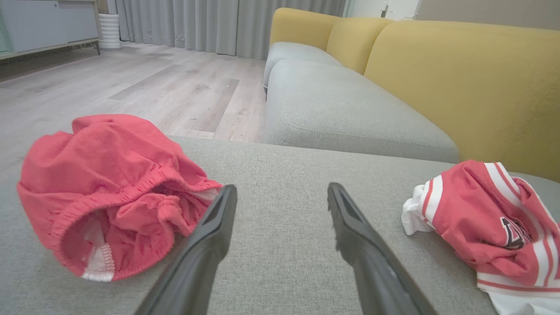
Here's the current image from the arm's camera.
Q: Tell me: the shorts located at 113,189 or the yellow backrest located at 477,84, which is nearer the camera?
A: The shorts
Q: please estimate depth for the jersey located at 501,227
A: Approximately 21.6 cm
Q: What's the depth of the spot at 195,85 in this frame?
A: Approximately 194.3 cm
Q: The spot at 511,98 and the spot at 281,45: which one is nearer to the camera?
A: The spot at 511,98
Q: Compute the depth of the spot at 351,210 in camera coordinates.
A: Approximately 8.5 cm
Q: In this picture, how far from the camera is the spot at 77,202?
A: Approximately 16.4 cm
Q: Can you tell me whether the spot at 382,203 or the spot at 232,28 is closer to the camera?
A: The spot at 382,203
